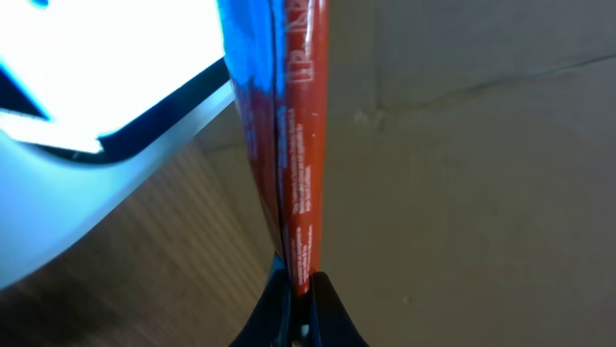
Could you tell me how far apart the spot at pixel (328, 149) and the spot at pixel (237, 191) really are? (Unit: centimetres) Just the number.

7.4

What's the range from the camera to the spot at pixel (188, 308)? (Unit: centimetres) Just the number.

16.5

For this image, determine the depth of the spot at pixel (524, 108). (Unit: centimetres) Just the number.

17.8

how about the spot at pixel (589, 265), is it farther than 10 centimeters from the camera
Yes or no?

yes

